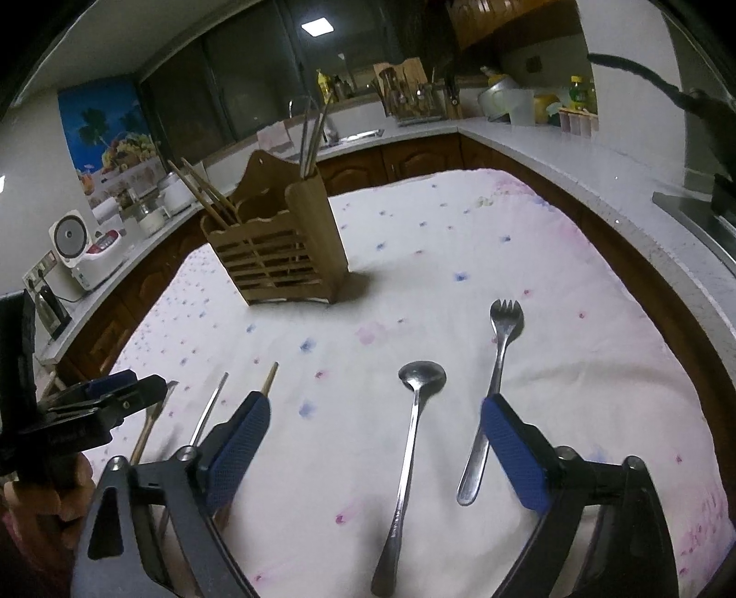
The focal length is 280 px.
> Could you tell me how far apart the small fork near x=497, y=364 and the white kitchen counter near x=552, y=138 really are? Round it.
approx. 77 cm
> Depth estimate for the white kitchen counter near x=552, y=138, please. Round it.
approx. 56 cm
> Where along the depth axis is the small fork near x=497, y=364, counting from the camera? Round it.
approx. 20 cm
> How far away from the viewer does the spoon near x=414, y=414 sit? Round it.
approx. 19 cm
> Give me the depth of point x=489, y=342. Round it.
approx. 22 cm
> what is distance between the spoon near x=414, y=414 and point x=255, y=523
Round it.
approx. 14 cm
> Of the two, point x=370, y=270 and point x=490, y=183, which is closest to the camera?
point x=370, y=270
> What's the range from the camera to point x=255, y=523? Round it.
approx. 15 cm
